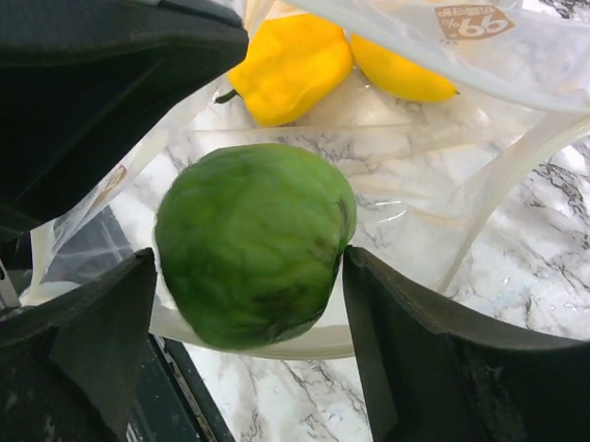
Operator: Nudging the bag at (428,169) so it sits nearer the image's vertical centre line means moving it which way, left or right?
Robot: Left.
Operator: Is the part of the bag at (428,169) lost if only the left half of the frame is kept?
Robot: Yes.
